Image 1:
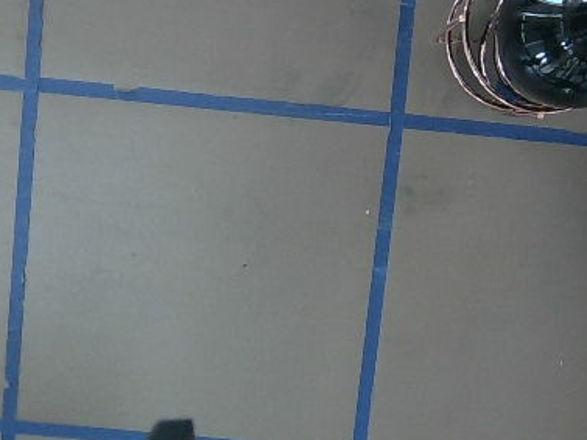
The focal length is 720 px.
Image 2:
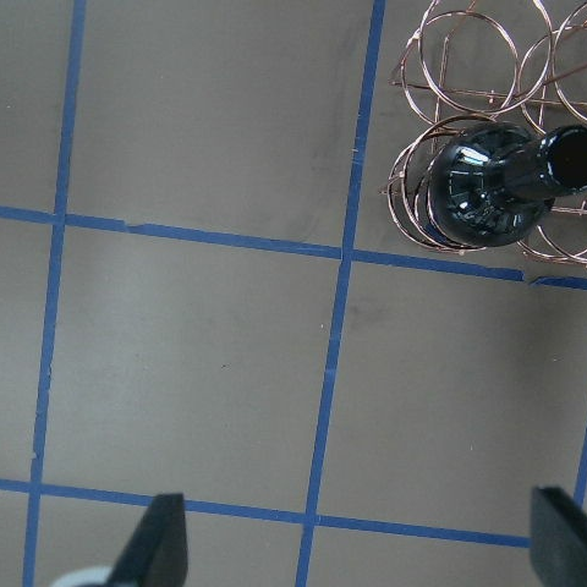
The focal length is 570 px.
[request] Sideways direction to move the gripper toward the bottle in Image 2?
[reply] Right.
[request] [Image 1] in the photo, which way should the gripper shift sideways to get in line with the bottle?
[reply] Right.
